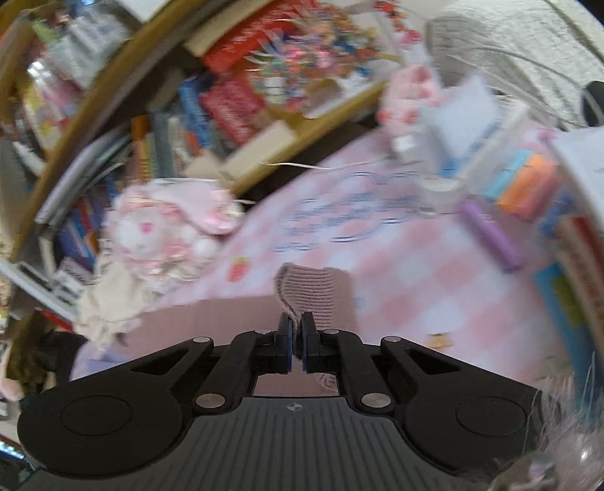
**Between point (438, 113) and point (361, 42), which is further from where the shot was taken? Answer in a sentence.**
Point (361, 42) is farther.

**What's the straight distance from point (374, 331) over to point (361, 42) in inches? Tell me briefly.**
Close to 15.4 inches.

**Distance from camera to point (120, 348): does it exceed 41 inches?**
no

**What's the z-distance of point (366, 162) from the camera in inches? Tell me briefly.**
Somewhere near 13.0 inches.

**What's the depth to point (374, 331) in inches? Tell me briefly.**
Approximately 8.0 inches.

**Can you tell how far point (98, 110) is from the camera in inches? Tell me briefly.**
About 13.8 inches.

